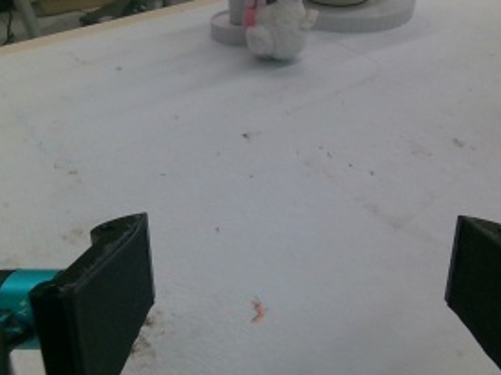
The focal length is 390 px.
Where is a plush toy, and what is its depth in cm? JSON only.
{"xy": [279, 20], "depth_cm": 32.1}
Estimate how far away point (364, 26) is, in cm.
40.1
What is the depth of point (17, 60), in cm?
35.4
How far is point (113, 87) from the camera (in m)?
0.319
